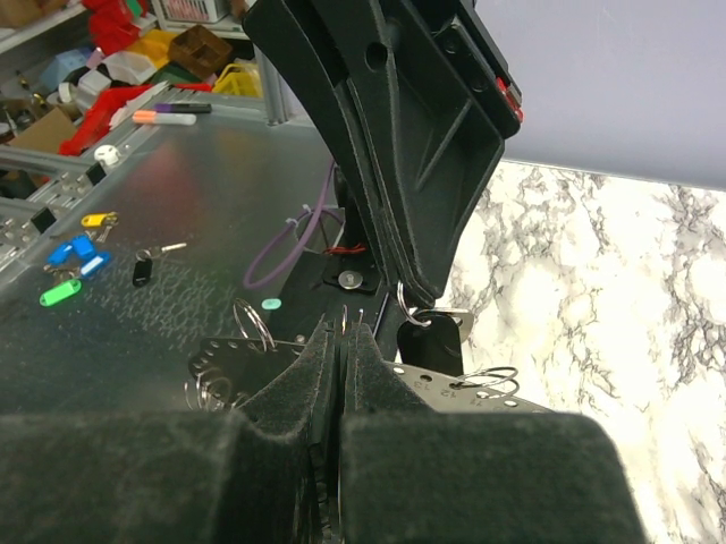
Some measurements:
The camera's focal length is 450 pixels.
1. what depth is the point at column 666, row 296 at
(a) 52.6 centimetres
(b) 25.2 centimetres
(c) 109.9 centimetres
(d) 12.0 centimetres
a
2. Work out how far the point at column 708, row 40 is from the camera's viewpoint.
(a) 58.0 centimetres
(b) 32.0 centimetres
a
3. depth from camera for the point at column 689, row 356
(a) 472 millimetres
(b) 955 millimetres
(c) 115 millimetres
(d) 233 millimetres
a
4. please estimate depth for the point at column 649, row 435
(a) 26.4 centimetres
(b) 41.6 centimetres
b
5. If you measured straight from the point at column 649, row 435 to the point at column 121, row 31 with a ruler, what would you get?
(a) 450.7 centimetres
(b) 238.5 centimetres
b
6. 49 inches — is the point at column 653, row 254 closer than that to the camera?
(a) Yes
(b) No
a
